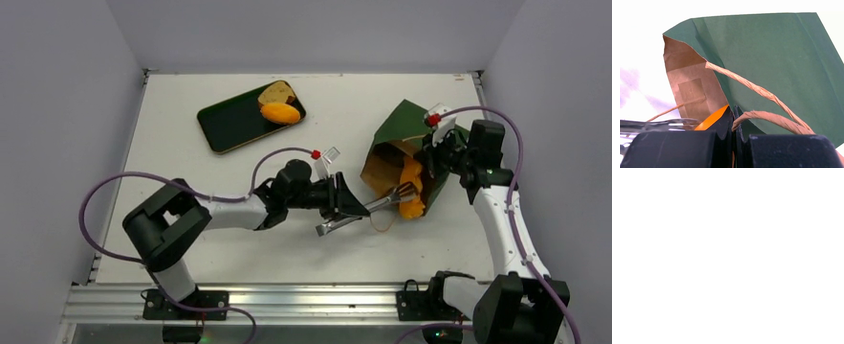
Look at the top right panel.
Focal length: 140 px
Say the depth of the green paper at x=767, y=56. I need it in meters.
It's about 0.259 meters away.
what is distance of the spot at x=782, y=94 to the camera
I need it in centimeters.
Around 26.1 centimeters.
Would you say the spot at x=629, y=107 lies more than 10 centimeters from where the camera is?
Yes
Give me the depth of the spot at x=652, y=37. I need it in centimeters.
33.8 centimeters from the camera.
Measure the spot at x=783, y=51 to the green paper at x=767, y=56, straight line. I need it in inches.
Looks like 1.4 inches.
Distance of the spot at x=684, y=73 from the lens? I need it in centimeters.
It's about 23.3 centimeters away.
